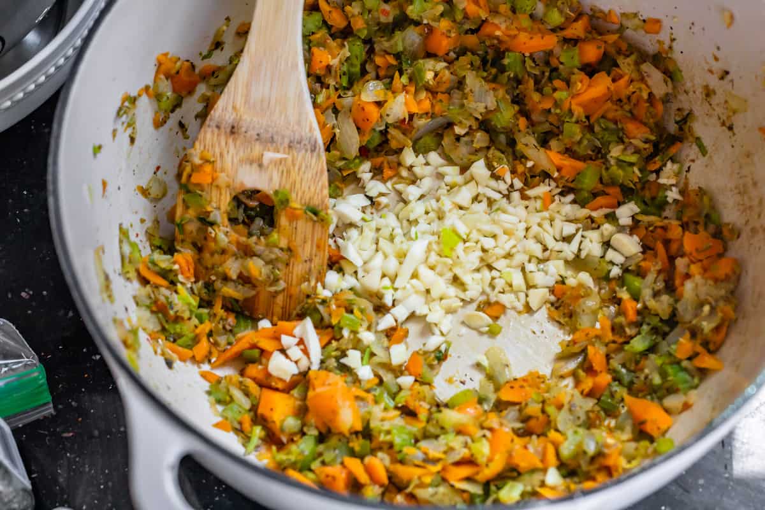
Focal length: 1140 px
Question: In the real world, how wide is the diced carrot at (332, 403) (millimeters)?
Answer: 16

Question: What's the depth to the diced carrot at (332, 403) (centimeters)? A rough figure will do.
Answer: 39

